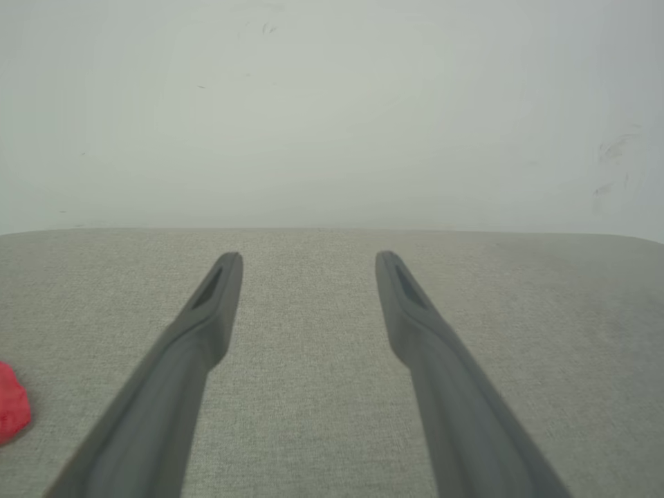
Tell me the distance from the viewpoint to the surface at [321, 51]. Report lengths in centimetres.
53.1 cm from the camera.

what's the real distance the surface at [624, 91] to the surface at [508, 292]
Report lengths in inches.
Somewhere around 23.4 in.

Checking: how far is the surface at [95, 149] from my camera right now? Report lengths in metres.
The depth is 0.549 m.

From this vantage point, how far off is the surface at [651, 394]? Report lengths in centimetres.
Roughly 26.6 cm.

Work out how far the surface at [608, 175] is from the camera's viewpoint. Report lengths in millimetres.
738 mm, roughly.

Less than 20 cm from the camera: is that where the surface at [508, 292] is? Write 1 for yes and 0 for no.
0

